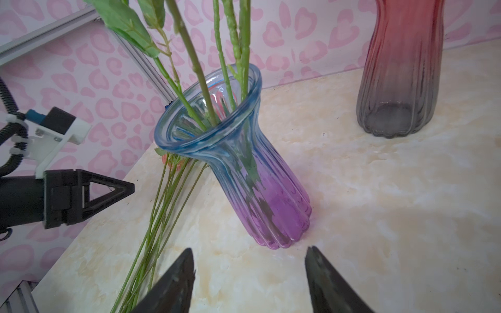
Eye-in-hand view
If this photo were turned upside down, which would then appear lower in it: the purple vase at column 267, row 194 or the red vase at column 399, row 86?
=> the red vase
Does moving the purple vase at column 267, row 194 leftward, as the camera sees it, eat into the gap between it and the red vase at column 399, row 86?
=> no
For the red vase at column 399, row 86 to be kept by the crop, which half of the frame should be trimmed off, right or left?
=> left
